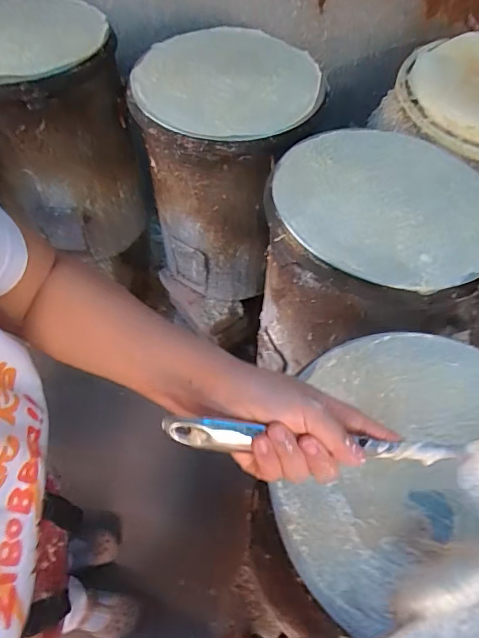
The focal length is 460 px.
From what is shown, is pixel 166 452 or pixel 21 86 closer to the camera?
pixel 21 86

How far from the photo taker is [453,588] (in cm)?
41.0

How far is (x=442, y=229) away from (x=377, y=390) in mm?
295

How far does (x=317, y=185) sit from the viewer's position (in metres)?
0.75

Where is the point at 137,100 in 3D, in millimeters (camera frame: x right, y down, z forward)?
(-202, -434, 913)

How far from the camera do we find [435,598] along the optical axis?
410 millimetres

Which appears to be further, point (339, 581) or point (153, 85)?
point (153, 85)

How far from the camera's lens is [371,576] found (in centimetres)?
44.7

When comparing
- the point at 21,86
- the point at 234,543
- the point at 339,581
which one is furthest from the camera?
the point at 234,543

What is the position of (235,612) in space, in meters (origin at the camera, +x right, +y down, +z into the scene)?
(-0.010, 0.753, 1.173)

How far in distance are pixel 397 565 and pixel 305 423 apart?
0.805 ft

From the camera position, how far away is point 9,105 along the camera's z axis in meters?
0.93

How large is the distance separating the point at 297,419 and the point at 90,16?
1.15m

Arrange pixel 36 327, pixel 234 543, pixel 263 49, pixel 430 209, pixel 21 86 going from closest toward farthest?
pixel 36 327 → pixel 430 209 → pixel 21 86 → pixel 263 49 → pixel 234 543

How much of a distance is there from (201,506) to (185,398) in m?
1.01

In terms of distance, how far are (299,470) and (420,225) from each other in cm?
49.9

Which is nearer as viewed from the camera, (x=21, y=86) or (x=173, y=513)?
(x=21, y=86)

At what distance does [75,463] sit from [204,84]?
99.3 centimetres

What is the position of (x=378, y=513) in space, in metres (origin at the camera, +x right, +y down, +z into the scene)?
(0.146, 0.203, 0.476)

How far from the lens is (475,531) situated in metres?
0.46

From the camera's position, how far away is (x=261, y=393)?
1.046 feet

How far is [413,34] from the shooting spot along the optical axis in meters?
1.17

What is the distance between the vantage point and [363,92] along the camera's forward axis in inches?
50.52
